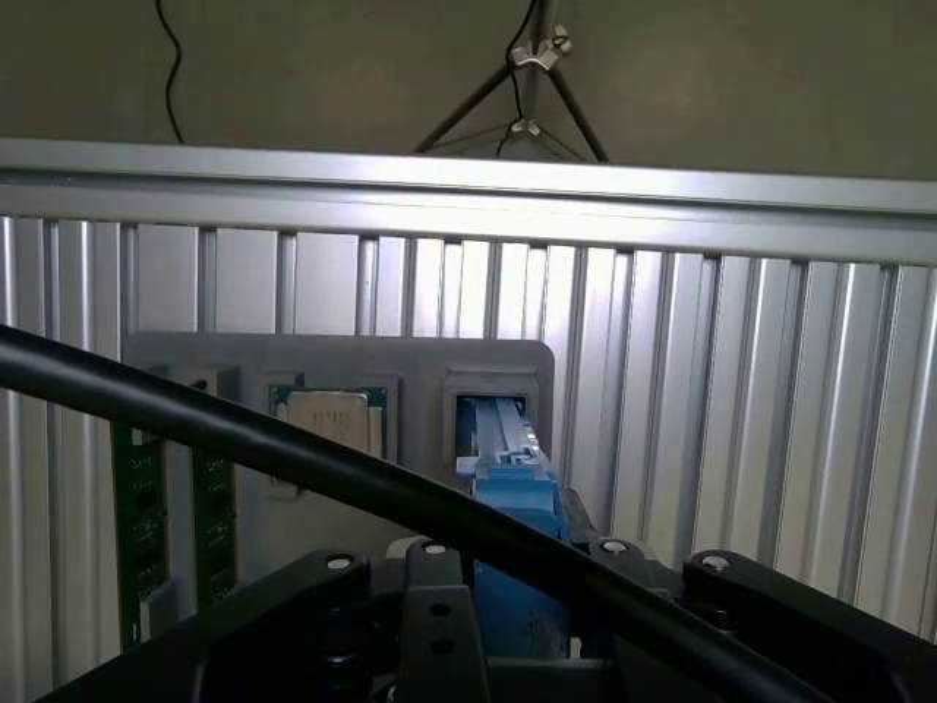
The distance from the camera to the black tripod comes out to 70.9 cm.
